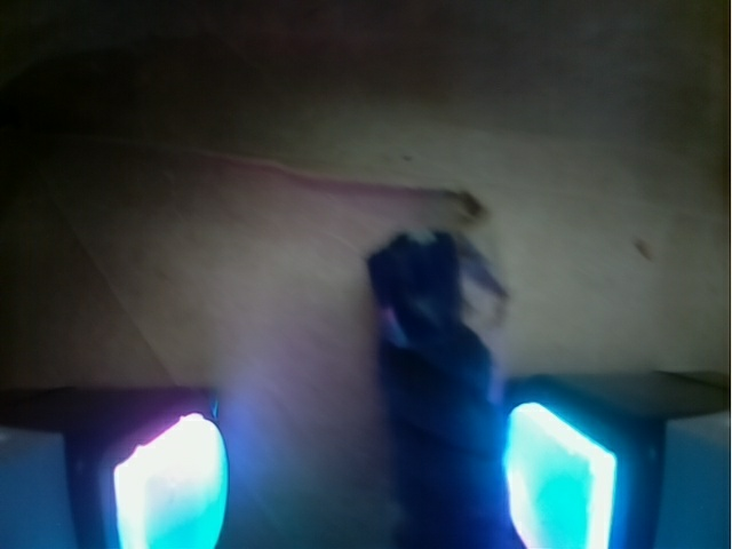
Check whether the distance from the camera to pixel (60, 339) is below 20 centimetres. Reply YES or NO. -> YES
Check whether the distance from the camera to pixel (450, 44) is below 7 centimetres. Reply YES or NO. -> NO
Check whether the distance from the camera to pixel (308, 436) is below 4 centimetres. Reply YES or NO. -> NO
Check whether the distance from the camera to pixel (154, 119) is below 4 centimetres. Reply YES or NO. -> NO
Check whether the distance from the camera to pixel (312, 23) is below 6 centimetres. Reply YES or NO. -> NO
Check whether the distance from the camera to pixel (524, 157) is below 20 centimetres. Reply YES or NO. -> YES
